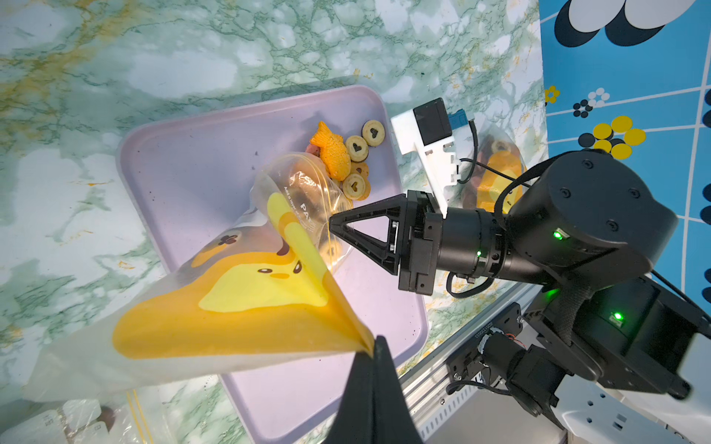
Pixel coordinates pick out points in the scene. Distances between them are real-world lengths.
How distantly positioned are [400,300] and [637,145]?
49.3cm

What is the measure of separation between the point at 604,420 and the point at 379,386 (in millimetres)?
428

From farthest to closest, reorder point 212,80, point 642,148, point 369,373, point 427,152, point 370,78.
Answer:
point 642,148, point 370,78, point 212,80, point 427,152, point 369,373

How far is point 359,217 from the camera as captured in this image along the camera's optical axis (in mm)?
241

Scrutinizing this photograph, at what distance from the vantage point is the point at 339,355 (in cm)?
35.3

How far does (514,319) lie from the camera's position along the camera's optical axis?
517mm

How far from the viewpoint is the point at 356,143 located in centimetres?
30.3

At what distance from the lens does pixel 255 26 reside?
0.251 meters

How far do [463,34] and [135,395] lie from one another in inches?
22.46

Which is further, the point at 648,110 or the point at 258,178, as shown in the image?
the point at 648,110

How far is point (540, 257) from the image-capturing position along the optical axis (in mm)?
175

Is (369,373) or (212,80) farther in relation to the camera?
(212,80)

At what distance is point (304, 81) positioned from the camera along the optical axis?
0.919ft

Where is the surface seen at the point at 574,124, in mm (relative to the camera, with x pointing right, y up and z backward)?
(424, 160, -510)

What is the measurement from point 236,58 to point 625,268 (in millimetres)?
343

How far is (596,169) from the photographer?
15.1 centimetres

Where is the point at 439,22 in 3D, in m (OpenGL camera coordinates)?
(0.101, 0.245, -0.349)
